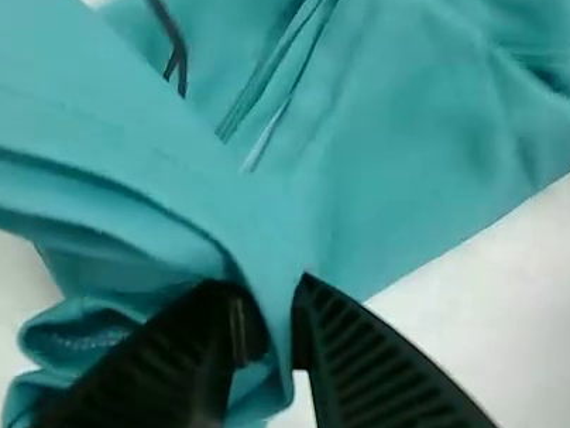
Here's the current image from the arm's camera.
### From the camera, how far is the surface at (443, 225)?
The surface at (443, 225) sits about 21.0 cm away.

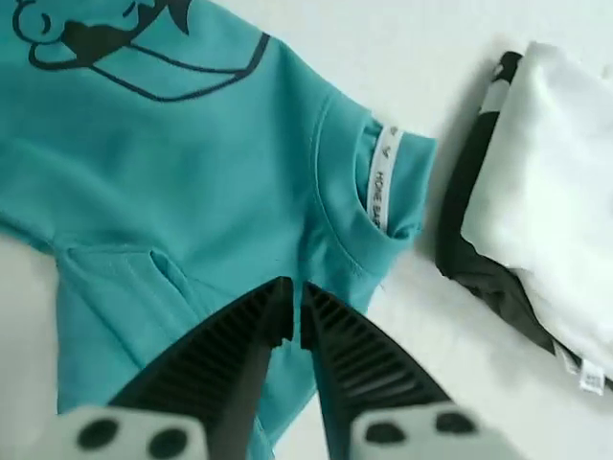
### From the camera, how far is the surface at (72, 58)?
The surface at (72, 58) sits about 20.4 cm away.

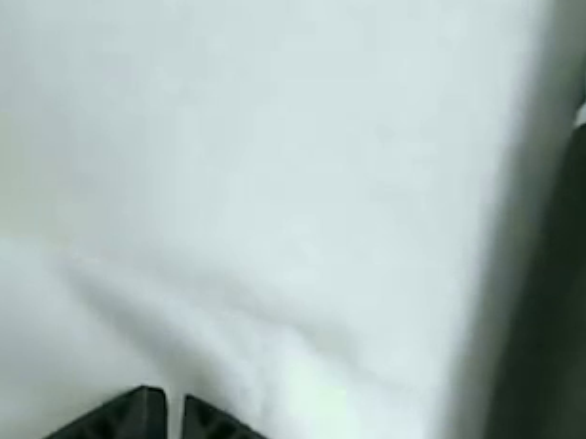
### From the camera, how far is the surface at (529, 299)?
The surface at (529, 299) sits about 13.6 cm away.

